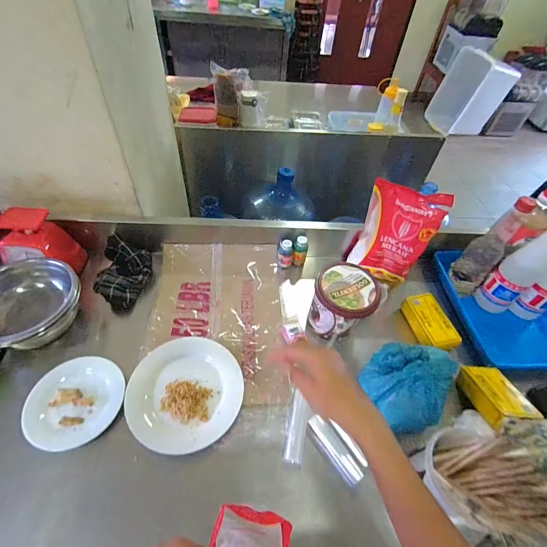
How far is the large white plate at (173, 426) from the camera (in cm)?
53.5
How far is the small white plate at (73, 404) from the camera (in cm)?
52.0
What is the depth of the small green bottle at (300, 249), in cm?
73.8
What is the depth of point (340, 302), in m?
0.557
